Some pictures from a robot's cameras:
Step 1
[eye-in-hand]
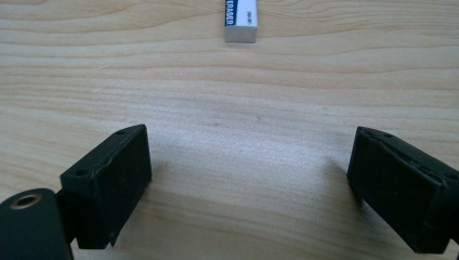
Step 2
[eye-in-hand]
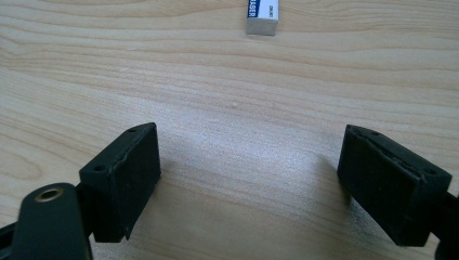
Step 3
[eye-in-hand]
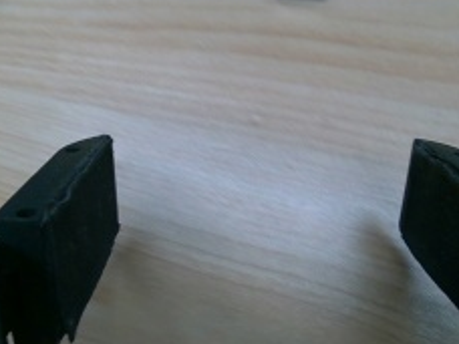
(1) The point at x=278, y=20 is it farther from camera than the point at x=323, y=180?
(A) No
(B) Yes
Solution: (B)
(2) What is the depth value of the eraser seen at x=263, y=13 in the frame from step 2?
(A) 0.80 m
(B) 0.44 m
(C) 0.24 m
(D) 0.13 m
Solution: (D)
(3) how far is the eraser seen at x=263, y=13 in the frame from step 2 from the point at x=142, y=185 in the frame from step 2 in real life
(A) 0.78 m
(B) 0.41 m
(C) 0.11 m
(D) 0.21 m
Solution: (C)
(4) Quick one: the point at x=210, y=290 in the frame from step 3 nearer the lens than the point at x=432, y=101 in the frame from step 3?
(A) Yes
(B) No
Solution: (A)
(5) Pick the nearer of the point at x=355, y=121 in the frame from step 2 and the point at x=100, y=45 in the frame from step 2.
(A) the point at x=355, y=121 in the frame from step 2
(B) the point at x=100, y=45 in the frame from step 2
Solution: (A)
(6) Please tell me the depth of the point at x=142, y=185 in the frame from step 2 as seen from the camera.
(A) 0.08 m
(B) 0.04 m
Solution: (A)
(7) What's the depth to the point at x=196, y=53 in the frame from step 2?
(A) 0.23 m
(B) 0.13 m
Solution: (B)
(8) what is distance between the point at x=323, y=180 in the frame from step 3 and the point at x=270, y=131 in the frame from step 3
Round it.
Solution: 0.02 m
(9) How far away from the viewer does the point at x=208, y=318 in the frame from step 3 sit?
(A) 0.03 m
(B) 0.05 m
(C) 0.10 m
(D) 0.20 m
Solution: (C)
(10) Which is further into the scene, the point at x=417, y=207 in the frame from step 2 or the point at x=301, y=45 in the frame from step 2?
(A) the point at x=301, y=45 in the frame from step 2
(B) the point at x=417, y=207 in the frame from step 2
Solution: (A)
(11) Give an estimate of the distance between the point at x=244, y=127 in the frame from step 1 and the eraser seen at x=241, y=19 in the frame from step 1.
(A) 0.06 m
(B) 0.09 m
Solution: (A)
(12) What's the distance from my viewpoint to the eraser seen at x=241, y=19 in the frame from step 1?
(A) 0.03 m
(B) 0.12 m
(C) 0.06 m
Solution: (B)
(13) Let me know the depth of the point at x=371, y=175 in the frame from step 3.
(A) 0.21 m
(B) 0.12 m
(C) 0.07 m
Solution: (B)
